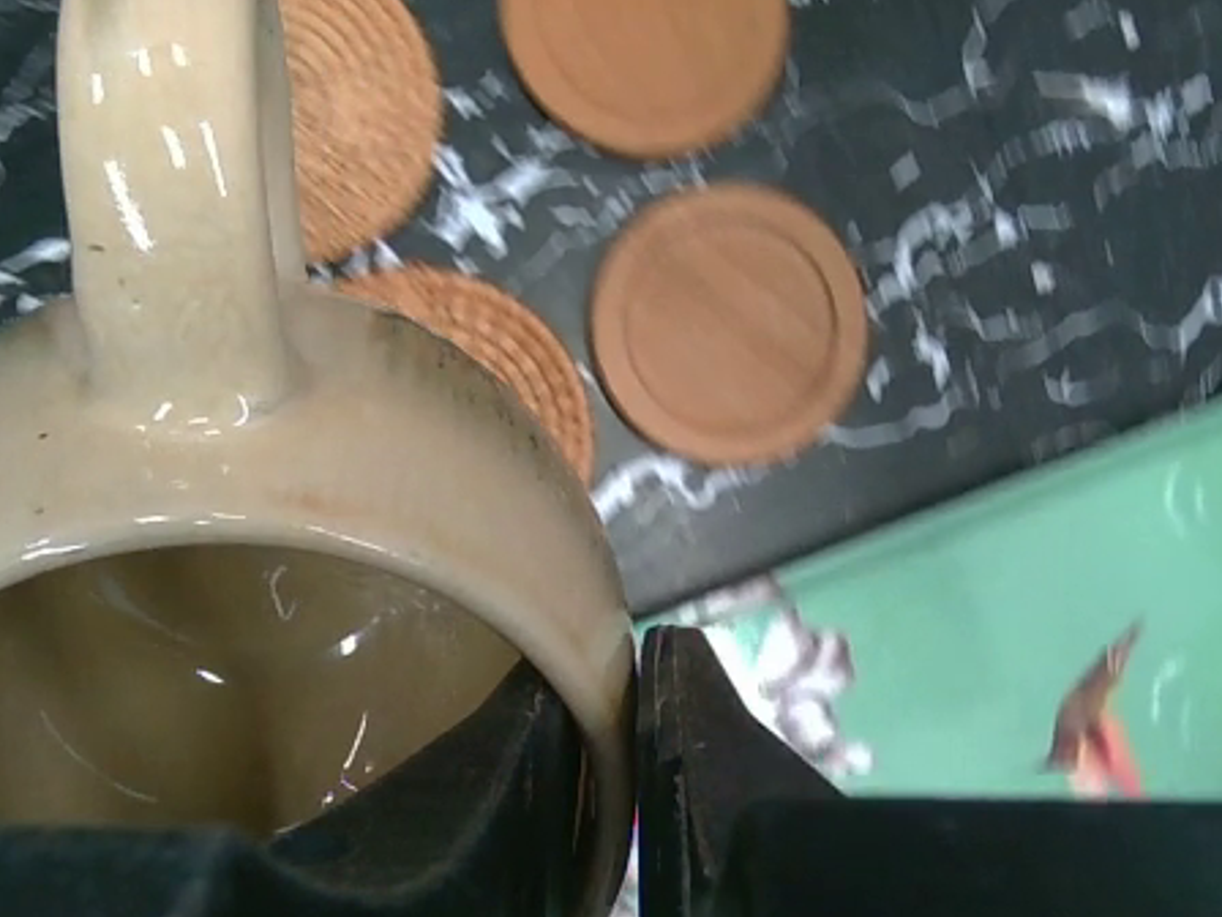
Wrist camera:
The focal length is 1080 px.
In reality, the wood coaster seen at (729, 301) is 9 cm wide.
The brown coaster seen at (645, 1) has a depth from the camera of 33 cm.
